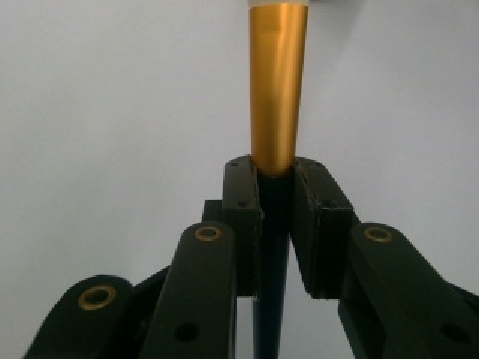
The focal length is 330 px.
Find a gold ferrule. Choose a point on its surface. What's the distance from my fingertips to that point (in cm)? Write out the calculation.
Where the fingertips would meet: pixel (268, 185), depth ≈ 11.2 cm
Gold ferrule: pixel (280, 18), depth ≈ 7.7 cm
Forward = object depth - fingertip depth = 7.7 - 11.2 = -3.5 cm
Right of the fingertips ≈ 0.0 cm
Down from the fingertips ≈ -4.0 cm
Straight-line distance = sqrt(forward^2 + right^2 + down^2) = sqrt((-3.5)^2 + 0.0^2 + (-4.0)^2) = 5.3 cm
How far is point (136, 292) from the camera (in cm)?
6.5
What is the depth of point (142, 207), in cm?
18.8
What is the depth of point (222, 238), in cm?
7.0
